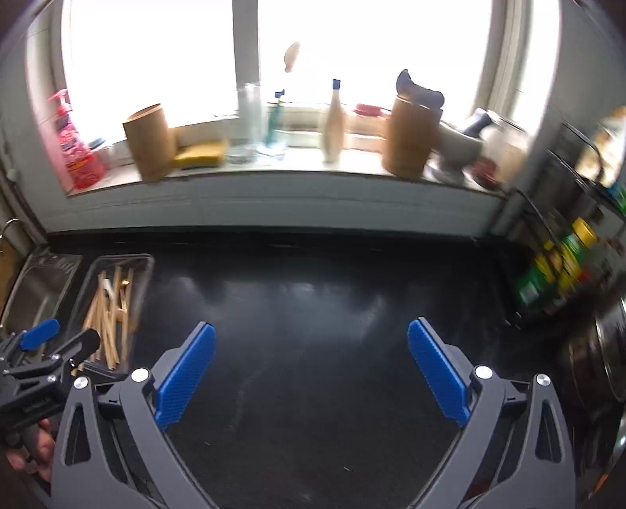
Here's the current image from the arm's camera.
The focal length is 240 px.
In this picture, how far from the camera is the surface at (373, 224)? I need it in cm. Number only.
48.8

distance from camera to the surface at (318, 96)? I need it in cm. Number only.
39.0

Please report the distance between the lens and the surface at (120, 268). I need it in cm. Number only.
44.0

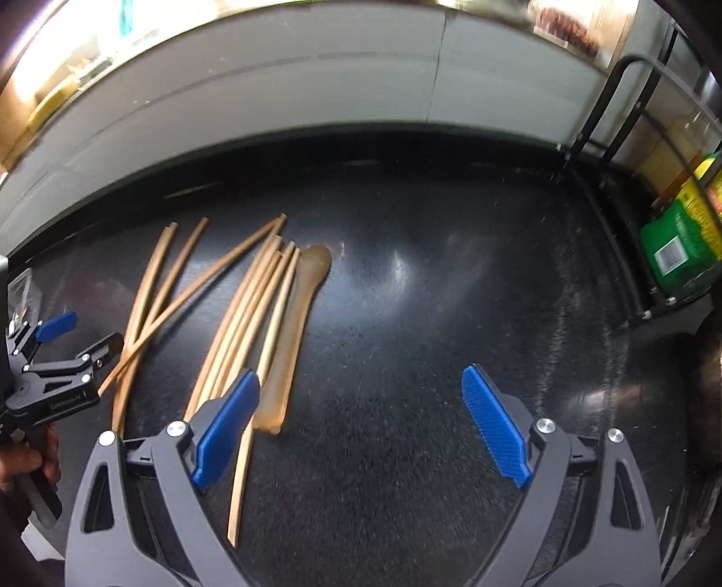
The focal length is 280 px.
In this picture, how far from the camera is the surface at (295, 324)? I need it in cm. Number only.
18.8

distance from camera to the surface at (398, 420)? I need it in cm. Number only.
16.7

Please report the distance between the lens and the surface at (419, 462). I need it in cm. Number only.
15.6

